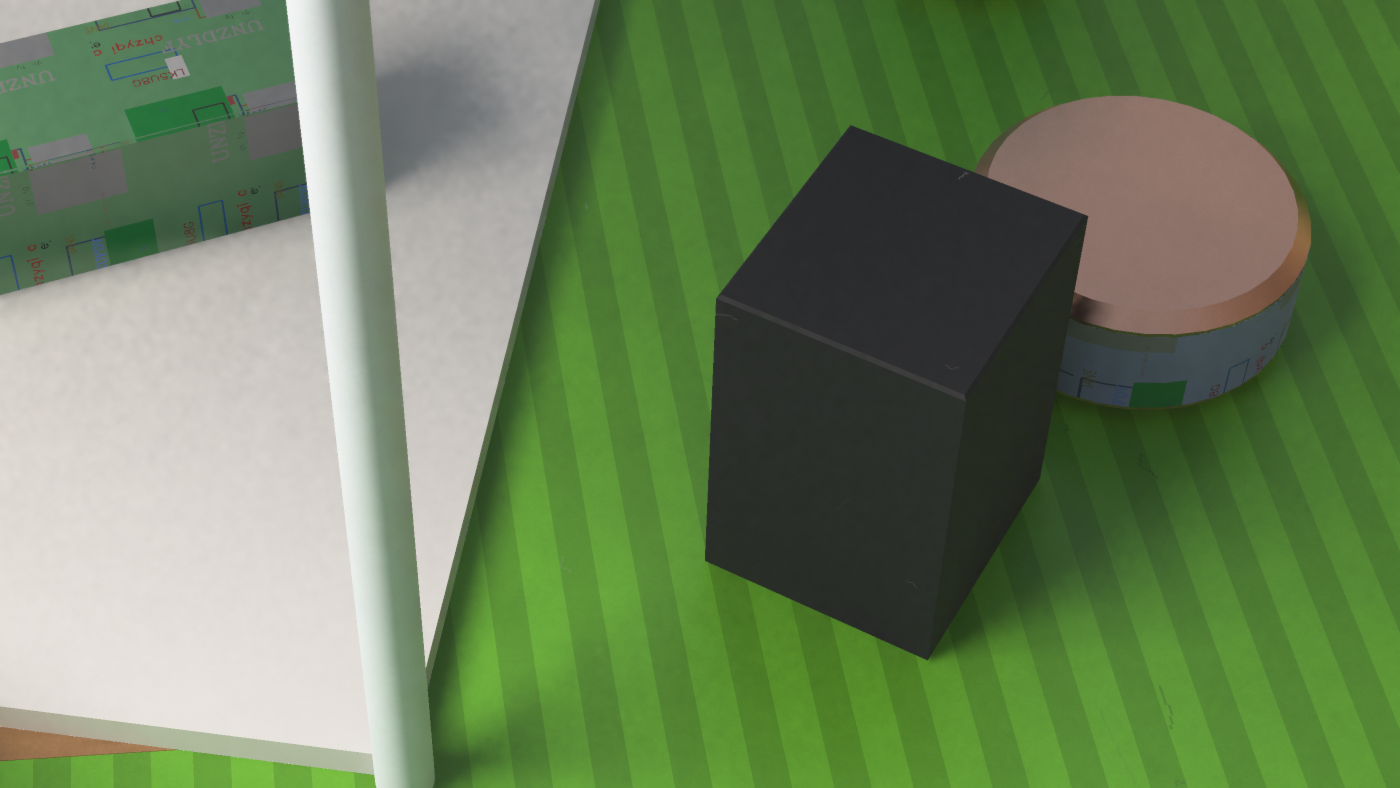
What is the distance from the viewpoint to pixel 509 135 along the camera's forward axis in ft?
2.333

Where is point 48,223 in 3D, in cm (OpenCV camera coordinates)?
(-16.0, -4.2, 65.6)

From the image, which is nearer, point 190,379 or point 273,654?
point 273,654

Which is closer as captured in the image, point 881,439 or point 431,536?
point 881,439

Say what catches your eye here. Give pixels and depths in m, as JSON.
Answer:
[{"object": "box", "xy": [887, 386], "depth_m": 0.551}]

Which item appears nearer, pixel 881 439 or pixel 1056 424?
pixel 881 439

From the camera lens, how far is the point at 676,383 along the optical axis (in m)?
0.664

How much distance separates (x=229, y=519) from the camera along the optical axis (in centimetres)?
62.0

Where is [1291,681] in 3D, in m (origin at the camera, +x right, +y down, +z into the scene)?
(0.134, 0.065, 0.607)

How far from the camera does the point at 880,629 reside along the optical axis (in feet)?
1.995

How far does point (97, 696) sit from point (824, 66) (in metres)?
0.280

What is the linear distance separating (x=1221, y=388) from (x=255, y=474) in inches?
9.27

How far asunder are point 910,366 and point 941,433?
1.6 cm

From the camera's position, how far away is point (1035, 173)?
0.667 metres

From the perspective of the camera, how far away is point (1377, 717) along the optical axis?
0.601 m

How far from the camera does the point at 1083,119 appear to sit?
681mm

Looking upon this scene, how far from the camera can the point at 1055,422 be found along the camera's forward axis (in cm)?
65.8

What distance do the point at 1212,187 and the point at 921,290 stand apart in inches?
5.30
